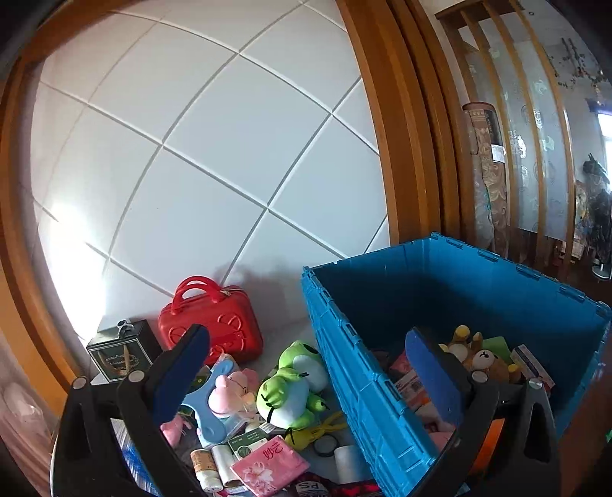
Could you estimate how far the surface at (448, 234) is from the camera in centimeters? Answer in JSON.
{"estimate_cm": 86.7}
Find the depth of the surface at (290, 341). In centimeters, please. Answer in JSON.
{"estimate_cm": 76.5}
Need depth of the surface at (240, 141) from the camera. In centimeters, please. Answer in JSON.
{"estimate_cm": 66.8}
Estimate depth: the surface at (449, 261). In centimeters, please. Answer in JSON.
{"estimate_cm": 54.4}
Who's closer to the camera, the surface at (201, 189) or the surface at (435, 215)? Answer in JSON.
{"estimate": "surface at (201, 189)"}
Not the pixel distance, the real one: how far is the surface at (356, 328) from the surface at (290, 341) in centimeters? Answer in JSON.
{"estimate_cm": 25.8}
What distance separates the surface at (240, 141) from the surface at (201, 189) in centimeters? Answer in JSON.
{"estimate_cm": 19.9}
